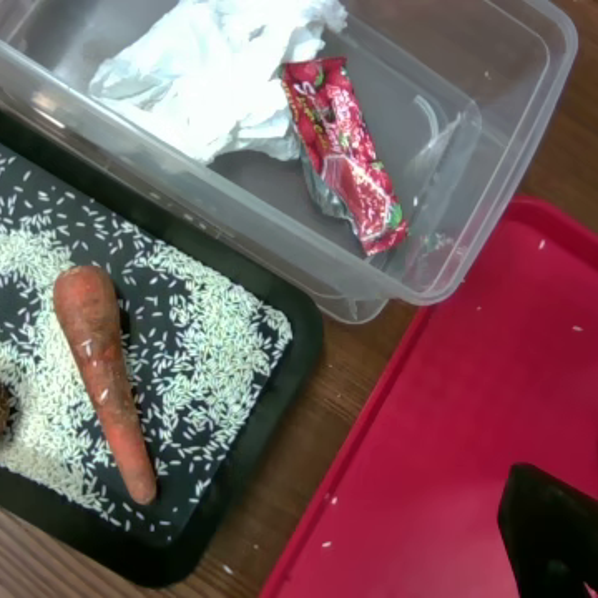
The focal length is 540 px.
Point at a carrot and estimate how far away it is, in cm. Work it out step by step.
Pixel: (85, 299)
Edge pixels: (77, 268), (124, 484)
Apparent size = √((124 − 77)² + (484 − 268)²) = 221 px
Real size ≈ 13.0 cm
Distance from the camera = focal length × real size / apparent size = 540 × 13.0 / 221 = 31.8 cm
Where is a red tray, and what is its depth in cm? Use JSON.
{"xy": [565, 338], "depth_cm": 37.7}
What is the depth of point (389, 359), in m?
0.363
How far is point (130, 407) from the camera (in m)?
0.319
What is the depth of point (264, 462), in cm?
34.6
